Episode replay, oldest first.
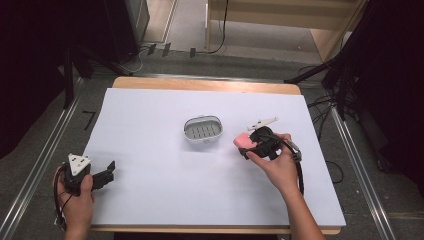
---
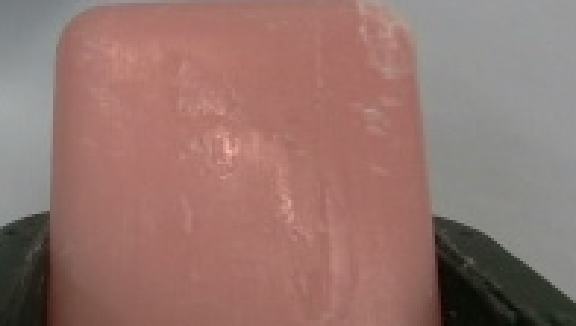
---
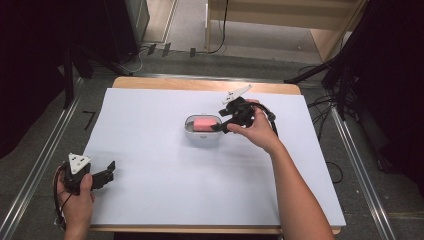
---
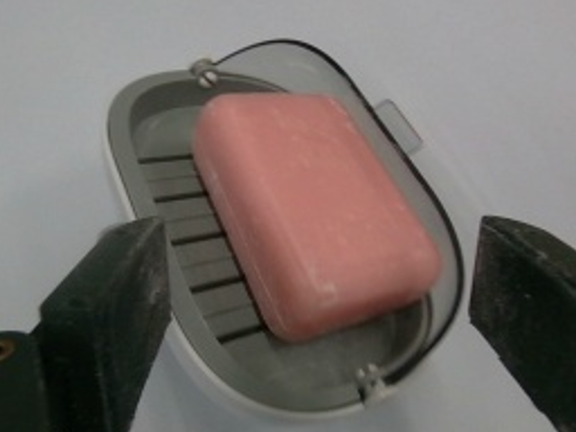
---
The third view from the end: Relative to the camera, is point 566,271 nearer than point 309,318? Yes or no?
No.
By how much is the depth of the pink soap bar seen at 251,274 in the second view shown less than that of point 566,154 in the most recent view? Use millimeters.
134 mm.
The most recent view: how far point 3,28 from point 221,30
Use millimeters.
~130 mm.
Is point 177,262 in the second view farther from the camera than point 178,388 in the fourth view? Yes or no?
No.
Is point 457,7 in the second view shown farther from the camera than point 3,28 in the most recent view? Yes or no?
No.
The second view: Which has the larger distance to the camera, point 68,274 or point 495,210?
Point 495,210.
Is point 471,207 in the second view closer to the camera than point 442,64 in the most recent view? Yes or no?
Yes.
